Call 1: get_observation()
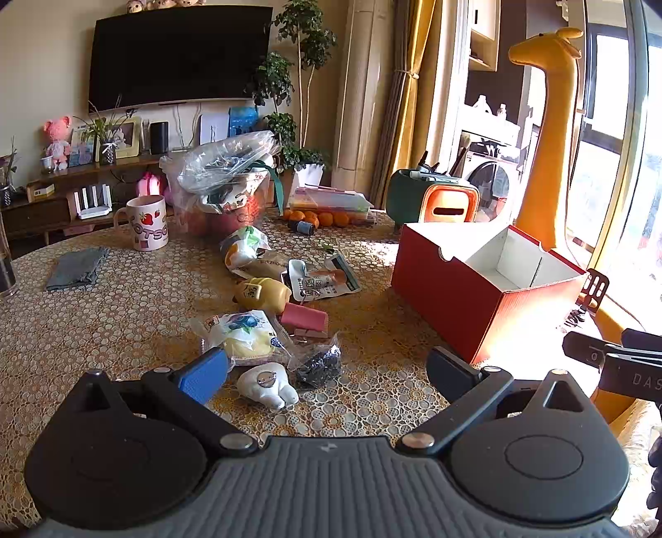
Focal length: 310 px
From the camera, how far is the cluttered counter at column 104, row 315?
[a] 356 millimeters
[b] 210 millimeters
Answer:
a
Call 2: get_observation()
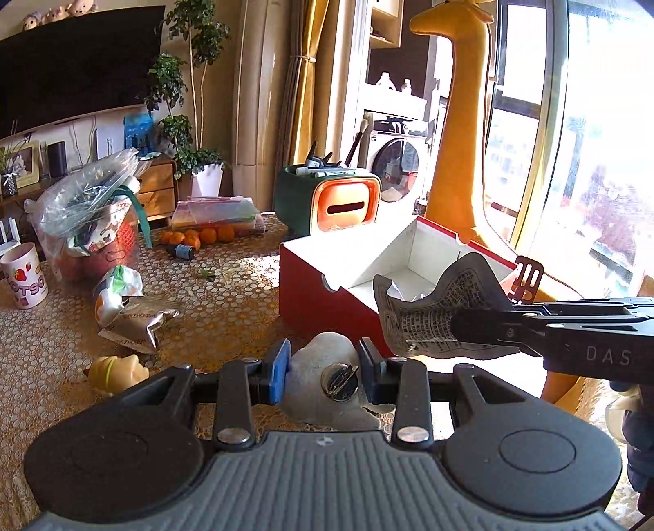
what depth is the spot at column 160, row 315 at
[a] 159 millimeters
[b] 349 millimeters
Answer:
b
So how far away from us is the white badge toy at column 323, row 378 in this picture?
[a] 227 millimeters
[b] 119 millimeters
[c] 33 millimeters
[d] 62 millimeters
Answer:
b
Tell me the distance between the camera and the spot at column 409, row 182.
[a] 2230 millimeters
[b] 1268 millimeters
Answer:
a
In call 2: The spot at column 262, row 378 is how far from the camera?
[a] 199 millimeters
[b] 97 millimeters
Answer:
b
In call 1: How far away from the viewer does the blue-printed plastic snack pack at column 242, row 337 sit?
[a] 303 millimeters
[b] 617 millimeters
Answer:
a
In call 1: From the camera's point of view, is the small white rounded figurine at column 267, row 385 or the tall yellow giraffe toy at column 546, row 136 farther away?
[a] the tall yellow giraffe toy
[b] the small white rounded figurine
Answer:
a
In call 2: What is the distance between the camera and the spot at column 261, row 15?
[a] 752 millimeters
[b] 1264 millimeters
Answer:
b
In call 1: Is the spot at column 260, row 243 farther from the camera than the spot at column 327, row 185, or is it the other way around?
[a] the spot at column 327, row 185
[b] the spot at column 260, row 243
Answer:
a
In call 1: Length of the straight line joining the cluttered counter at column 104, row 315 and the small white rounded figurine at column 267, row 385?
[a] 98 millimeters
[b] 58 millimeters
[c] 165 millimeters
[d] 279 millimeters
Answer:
d
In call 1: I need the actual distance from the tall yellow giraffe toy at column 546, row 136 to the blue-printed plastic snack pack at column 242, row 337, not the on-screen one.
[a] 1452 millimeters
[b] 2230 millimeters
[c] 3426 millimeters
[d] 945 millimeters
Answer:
d
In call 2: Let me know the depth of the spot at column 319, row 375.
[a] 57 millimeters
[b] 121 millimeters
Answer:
b
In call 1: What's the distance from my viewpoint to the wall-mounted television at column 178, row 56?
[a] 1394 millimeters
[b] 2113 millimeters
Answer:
a
